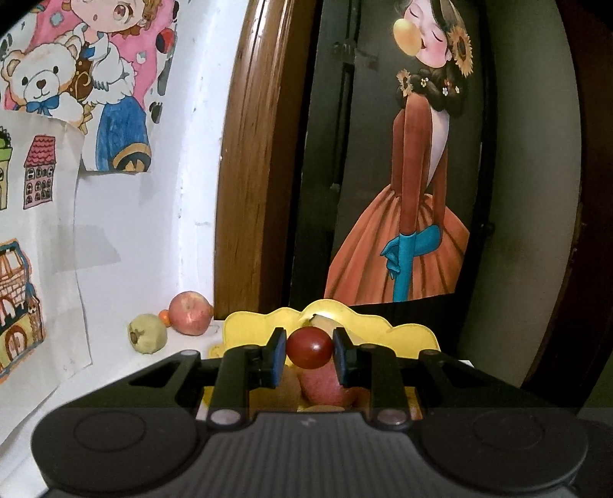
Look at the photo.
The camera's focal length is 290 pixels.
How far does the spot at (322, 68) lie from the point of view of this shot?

Around 54.4cm

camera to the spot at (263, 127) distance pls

Around 38.0cm

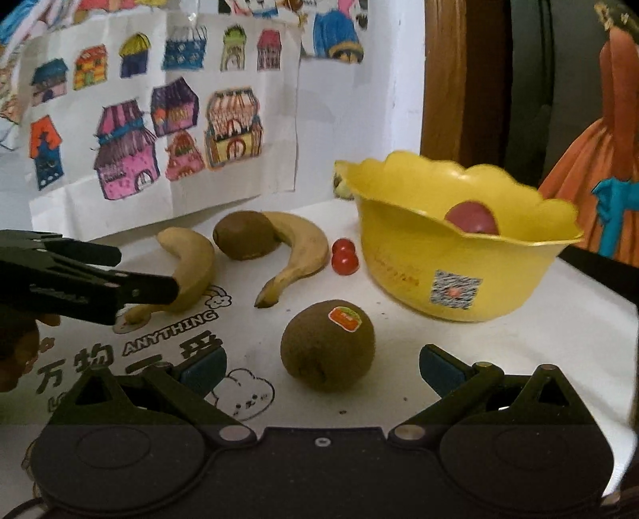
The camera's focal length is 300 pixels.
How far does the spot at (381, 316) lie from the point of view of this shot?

Around 24.0cm

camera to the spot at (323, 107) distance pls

Around 40.7cm

